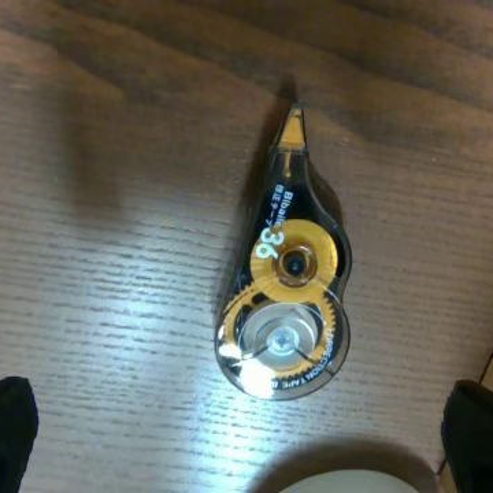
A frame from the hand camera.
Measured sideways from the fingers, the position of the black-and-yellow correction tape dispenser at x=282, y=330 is 16 millimeters right.
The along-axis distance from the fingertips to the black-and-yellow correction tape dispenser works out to 53 millimeters.
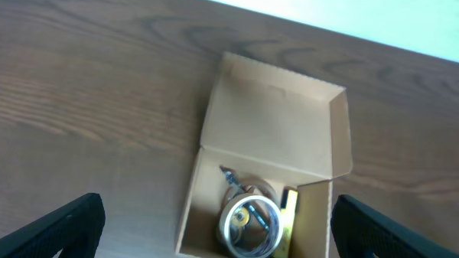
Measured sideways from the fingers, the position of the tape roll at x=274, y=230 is 86 millimeters right.
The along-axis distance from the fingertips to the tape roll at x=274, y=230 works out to 190 millimeters.
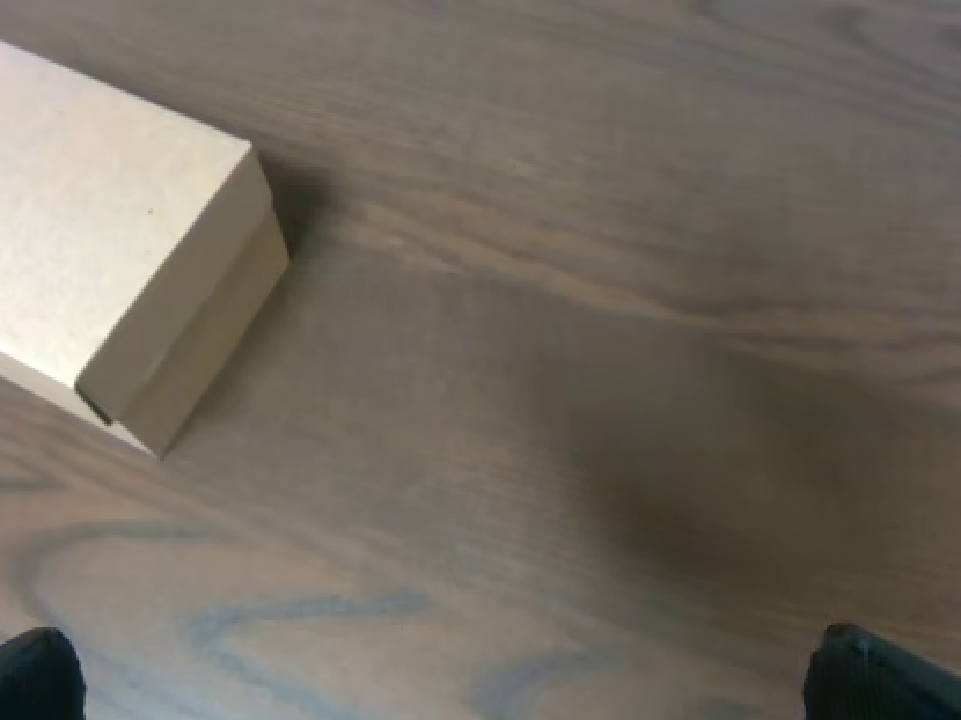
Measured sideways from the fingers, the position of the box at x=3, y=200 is 187 millimeters left.
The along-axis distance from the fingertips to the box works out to 255 millimeters.
